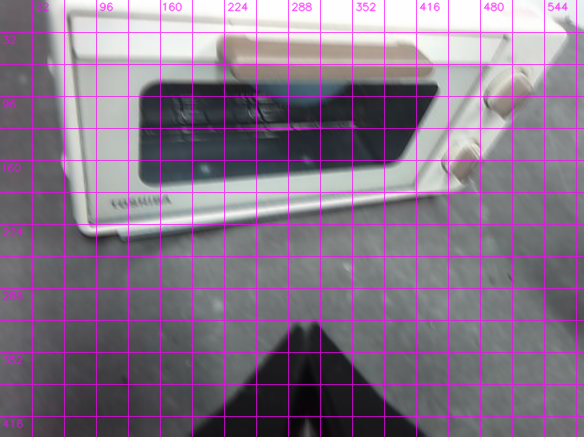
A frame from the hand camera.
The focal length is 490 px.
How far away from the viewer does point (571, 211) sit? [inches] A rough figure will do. 23
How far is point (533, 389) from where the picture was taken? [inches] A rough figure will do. 16
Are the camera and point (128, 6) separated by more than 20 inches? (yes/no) No.
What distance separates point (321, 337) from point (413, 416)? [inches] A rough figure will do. 12
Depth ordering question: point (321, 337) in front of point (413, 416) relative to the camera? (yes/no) Yes.
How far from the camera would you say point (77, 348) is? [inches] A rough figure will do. 13
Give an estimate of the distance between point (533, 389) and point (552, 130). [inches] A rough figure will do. 17
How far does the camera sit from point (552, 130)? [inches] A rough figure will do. 27
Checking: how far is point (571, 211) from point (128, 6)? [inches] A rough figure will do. 21
